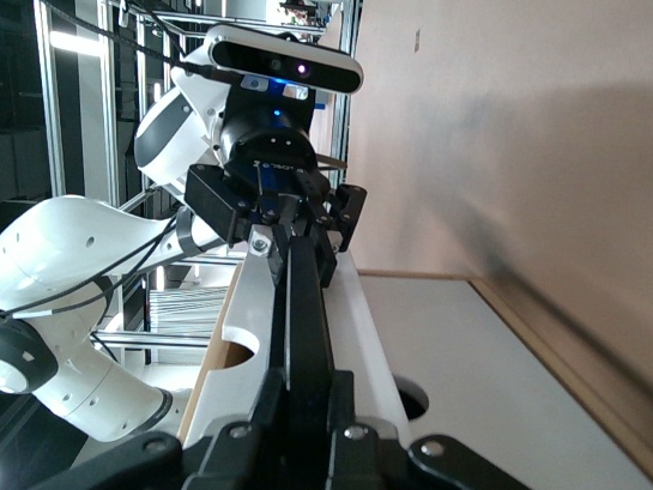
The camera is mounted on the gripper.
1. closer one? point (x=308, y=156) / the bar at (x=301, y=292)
The bar at (x=301, y=292) is closer.
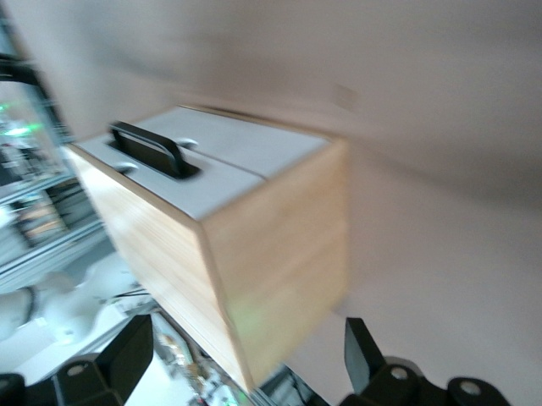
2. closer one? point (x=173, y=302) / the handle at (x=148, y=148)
The handle at (x=148, y=148) is closer.
